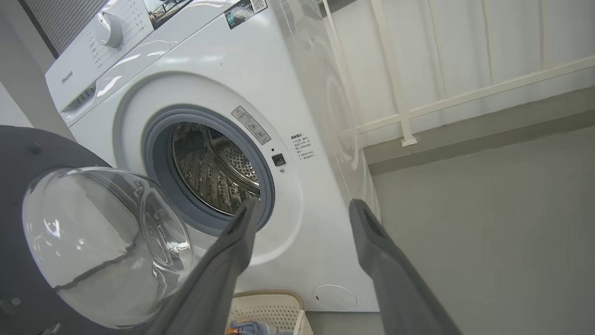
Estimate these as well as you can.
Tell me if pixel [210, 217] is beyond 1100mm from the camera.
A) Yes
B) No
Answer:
B
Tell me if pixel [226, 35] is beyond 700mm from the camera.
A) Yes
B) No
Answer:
B
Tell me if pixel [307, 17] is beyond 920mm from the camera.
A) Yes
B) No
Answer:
B
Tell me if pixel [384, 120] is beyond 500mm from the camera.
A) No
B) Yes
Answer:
B
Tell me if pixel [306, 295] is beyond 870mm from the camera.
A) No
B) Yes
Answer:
A
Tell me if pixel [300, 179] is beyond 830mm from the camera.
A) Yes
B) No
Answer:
B
